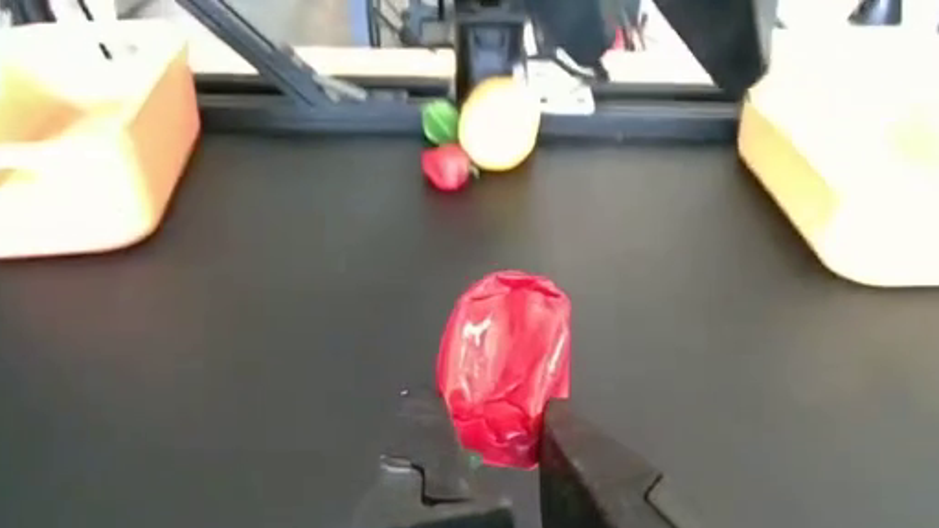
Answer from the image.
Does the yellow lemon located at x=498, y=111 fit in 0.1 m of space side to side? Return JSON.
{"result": true}
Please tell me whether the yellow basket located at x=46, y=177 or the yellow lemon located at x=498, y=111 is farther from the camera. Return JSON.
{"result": "yellow lemon"}
